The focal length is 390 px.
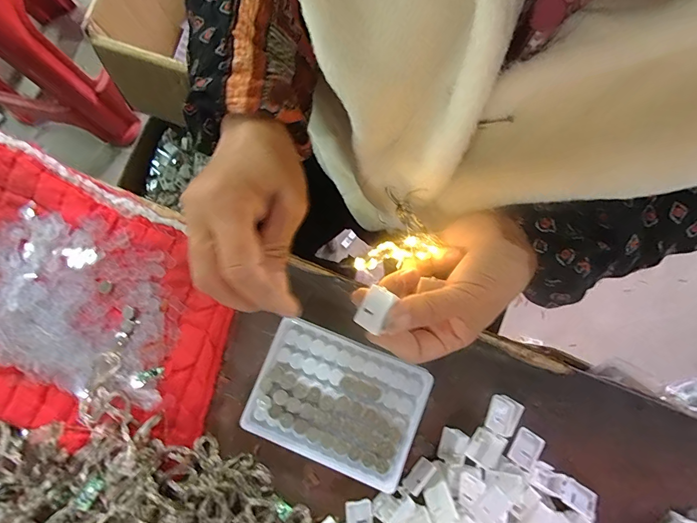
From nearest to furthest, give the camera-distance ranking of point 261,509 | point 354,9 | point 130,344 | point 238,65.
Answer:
point 354,9, point 238,65, point 261,509, point 130,344

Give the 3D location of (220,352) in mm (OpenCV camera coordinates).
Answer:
(-110, 78, 333)

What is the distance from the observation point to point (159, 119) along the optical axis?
787 millimetres

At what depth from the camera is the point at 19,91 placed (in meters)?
1.136

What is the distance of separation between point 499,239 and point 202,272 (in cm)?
18.8

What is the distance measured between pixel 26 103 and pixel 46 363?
1.021 meters

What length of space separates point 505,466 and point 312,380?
16.9cm

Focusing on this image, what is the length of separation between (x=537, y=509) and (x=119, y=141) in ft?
4.127

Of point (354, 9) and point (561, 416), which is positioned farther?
point (561, 416)

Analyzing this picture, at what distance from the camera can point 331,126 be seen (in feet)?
1.289

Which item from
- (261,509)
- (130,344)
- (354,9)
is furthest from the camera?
(130,344)

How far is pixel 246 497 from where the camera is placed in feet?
0.998

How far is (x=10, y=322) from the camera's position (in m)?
0.331

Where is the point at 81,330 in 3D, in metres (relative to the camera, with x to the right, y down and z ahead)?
(-0.229, 0.059, 0.333)

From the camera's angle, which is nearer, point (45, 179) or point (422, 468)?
point (422, 468)

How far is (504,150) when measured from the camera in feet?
0.794

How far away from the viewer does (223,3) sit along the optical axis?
263 mm

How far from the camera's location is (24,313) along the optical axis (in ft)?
1.085

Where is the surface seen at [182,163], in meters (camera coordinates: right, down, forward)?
(-0.351, -0.208, 0.820)

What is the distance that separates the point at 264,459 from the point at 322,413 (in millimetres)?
71

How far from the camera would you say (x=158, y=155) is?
0.807 meters

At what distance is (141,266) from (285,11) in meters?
0.238

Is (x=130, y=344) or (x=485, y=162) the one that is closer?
(x=485, y=162)
